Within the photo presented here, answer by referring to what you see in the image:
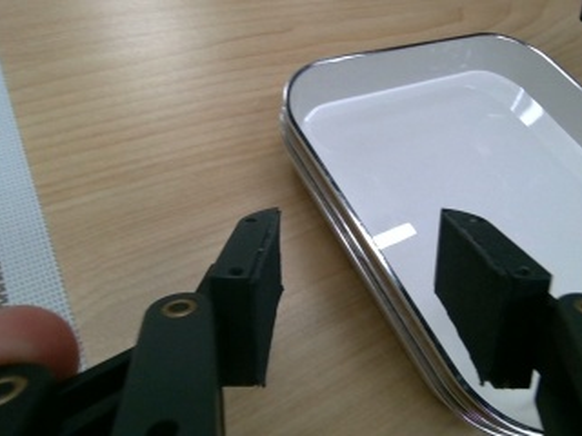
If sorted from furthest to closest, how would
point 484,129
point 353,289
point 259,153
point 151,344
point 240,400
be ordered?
point 484,129, point 259,153, point 353,289, point 240,400, point 151,344

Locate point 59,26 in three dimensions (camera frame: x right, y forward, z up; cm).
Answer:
(-10.7, 19.3, 8.9)

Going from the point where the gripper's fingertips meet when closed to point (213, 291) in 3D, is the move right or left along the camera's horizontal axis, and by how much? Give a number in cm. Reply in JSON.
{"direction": "left", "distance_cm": 3.4}

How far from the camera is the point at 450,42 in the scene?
193 mm

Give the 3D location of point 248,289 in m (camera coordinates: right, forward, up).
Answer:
(-0.008, 0.072, -0.013)

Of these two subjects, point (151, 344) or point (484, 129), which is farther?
point (484, 129)

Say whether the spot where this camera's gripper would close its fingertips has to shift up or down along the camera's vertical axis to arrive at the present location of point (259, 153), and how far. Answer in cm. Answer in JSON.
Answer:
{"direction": "up", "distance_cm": 3.5}

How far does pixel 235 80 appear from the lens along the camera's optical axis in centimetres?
19.3

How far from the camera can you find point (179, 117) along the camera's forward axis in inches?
6.90

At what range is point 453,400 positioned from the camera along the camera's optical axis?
108 mm

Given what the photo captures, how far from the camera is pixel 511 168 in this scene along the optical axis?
18.3 cm

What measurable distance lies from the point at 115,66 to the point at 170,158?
0.058m

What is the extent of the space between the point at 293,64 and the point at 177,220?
10.8cm

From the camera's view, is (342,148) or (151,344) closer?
(151,344)

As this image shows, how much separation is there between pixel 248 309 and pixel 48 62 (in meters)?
0.167

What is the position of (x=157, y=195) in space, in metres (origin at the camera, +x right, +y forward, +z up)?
(-0.050, 0.154, 0.009)

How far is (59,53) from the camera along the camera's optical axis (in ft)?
0.603

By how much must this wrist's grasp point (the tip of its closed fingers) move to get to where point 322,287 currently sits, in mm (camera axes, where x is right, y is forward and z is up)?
(-8, 31, -18)

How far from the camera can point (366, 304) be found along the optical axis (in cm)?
14.3

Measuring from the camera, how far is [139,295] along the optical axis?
0.437ft

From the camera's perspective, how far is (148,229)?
0.146 metres

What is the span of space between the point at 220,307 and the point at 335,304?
0.074 meters

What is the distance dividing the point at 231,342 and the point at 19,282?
9.1 centimetres

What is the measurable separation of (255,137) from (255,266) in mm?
110

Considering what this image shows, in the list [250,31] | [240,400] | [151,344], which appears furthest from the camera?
[250,31]

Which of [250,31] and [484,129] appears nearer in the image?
[484,129]

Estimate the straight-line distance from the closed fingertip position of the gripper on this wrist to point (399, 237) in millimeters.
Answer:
50
